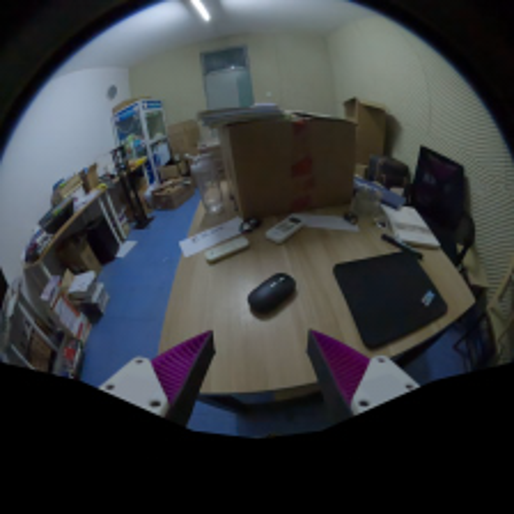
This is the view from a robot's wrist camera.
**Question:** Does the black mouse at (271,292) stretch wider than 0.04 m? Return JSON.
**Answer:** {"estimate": true}

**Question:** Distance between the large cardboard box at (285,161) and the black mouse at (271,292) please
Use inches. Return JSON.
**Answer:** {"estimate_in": 14.9}

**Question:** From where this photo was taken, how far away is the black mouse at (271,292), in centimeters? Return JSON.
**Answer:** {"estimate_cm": 36.6}

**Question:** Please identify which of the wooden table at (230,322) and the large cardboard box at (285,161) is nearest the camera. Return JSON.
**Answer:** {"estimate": "wooden table"}

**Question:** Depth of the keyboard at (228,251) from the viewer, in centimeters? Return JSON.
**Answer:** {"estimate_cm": 50.8}

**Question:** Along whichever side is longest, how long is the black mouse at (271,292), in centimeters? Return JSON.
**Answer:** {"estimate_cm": 10.2}

